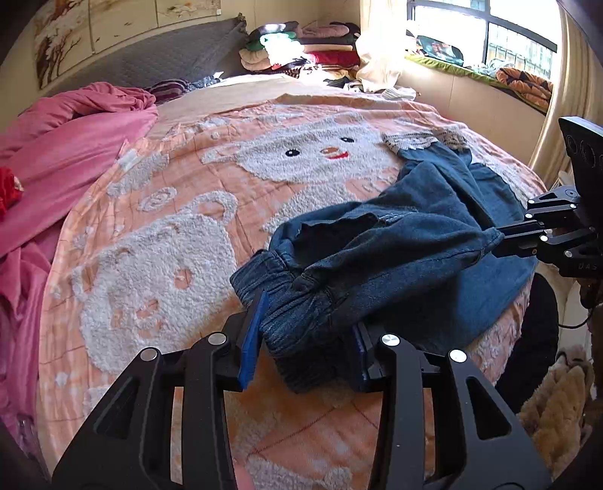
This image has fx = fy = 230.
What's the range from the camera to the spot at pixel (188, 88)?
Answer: roughly 1292 millimetres
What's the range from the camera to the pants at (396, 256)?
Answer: roughly 103 millimetres
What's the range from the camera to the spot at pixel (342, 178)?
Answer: roughly 309 millimetres
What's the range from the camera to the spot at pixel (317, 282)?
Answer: roughly 114 millimetres
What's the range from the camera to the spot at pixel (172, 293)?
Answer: roughly 197 millimetres
